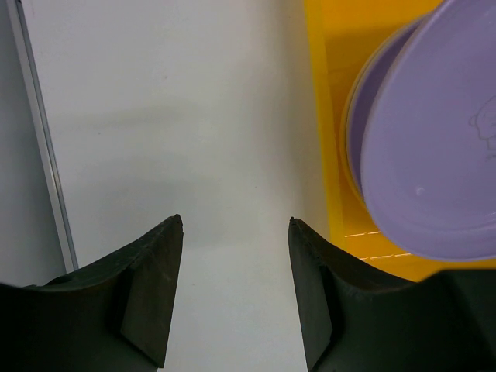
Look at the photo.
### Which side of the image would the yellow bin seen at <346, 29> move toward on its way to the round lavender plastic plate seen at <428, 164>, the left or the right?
right

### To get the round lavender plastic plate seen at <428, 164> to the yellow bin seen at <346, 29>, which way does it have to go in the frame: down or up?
up

